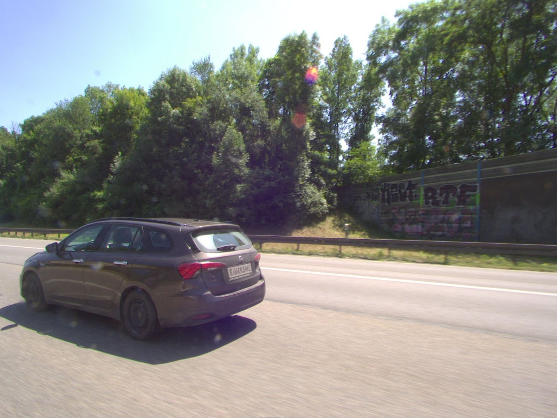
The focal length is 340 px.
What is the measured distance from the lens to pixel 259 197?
83.9 ft

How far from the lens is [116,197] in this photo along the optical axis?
33.6 m

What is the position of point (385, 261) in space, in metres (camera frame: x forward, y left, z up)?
(12.55, -3.92, -1.85)

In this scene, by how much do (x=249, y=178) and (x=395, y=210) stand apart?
10932 mm

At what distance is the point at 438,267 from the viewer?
36.5 ft

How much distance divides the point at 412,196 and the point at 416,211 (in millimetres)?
1154

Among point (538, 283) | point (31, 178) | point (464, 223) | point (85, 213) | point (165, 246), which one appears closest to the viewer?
point (165, 246)

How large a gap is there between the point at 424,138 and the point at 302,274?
21.9 m

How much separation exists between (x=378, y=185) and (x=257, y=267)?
24.1m

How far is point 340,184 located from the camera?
3598 cm

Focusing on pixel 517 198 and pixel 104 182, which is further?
pixel 104 182

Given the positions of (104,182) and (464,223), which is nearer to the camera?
(464,223)

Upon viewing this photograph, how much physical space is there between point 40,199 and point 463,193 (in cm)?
4487

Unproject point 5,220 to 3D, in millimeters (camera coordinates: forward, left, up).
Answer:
(47440, 38771, -1584)

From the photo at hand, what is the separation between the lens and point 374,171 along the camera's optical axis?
28.1 meters

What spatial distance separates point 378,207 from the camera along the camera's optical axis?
26.8 meters

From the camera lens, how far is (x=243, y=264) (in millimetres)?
4070

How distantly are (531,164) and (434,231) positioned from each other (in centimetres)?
640

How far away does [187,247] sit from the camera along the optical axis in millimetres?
4192

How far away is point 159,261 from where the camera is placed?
13.3 feet

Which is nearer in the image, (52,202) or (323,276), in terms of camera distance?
(323,276)

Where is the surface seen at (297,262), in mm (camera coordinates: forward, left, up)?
(12142, -671, -1817)

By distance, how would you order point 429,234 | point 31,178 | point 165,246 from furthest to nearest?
point 31,178
point 429,234
point 165,246
